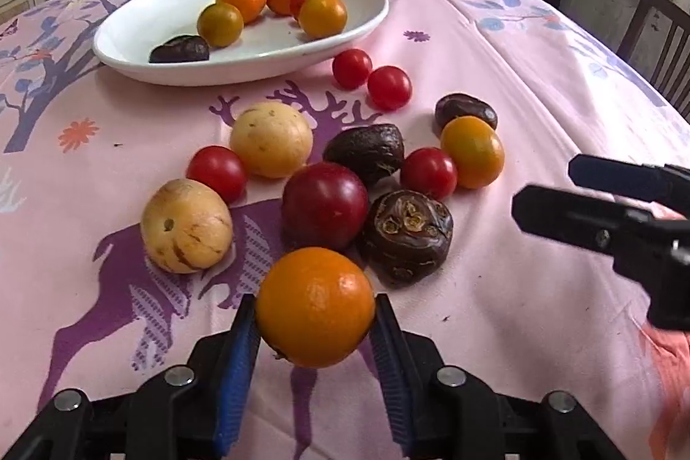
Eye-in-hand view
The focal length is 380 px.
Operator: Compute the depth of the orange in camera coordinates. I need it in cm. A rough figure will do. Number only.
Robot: 10
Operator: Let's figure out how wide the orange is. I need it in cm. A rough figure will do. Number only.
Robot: 3
